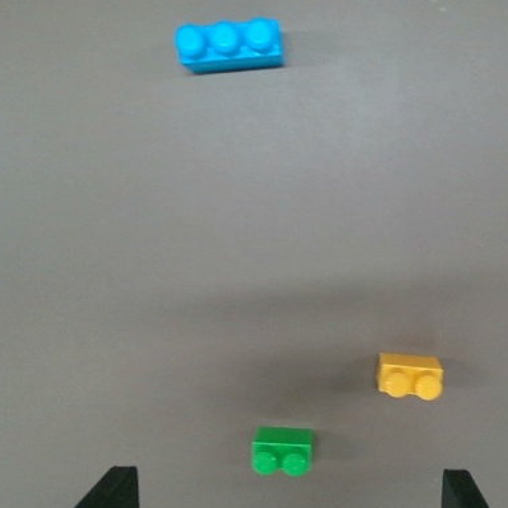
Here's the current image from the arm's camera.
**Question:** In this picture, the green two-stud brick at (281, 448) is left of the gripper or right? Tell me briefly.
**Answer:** I'm going with left.

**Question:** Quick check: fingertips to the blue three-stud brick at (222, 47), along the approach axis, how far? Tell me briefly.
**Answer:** 309 mm from the fingertips.

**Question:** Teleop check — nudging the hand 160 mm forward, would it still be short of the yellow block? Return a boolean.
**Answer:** true

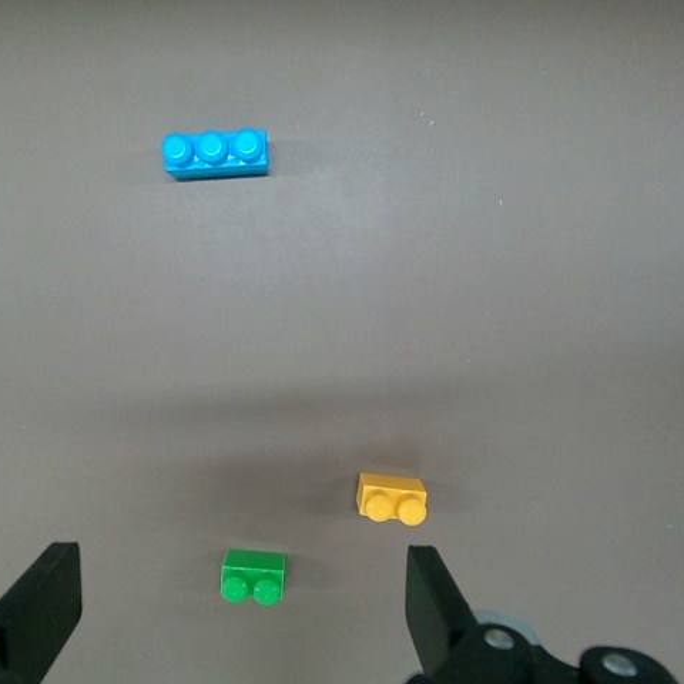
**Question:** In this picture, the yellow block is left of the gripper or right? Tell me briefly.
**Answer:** I'm going with right.

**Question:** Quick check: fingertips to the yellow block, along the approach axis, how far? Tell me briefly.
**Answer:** 353 mm from the fingertips.

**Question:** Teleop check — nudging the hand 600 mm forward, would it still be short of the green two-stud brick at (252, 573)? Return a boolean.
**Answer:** false

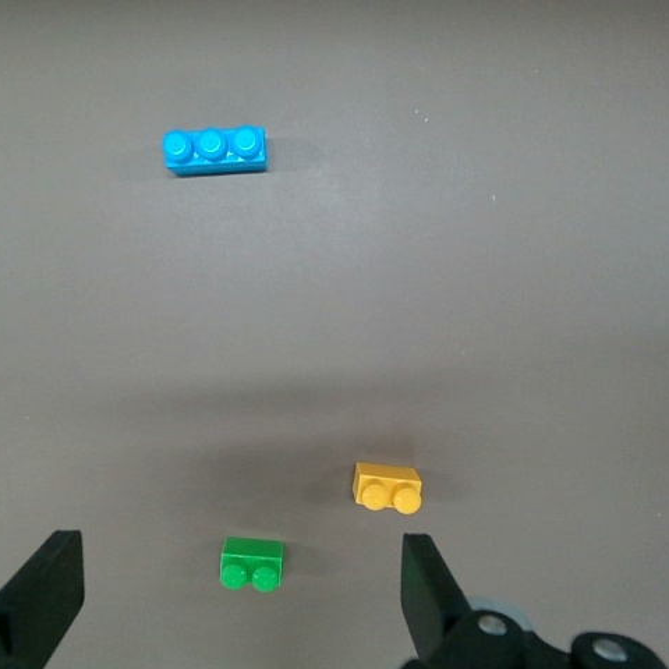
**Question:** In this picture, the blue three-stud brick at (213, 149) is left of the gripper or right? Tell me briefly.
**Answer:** I'm going with left.

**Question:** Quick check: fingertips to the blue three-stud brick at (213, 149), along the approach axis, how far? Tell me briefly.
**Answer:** 334 mm from the fingertips.

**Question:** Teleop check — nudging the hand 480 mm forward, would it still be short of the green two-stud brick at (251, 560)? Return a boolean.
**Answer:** false

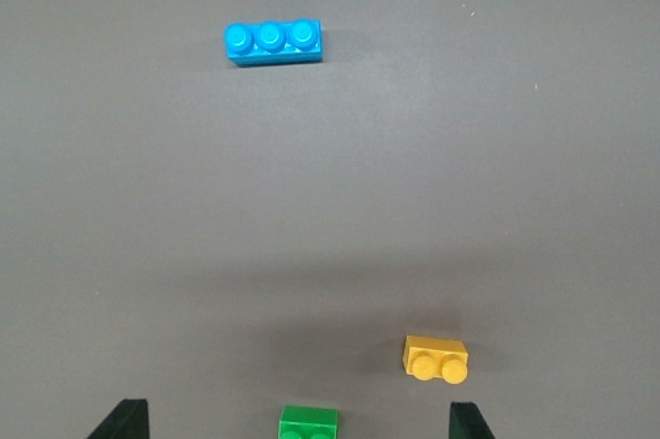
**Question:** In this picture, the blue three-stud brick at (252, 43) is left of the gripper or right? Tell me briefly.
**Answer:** I'm going with left.

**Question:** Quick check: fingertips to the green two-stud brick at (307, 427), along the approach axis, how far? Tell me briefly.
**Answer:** 370 mm from the fingertips.

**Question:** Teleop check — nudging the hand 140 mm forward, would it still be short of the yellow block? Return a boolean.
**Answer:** true

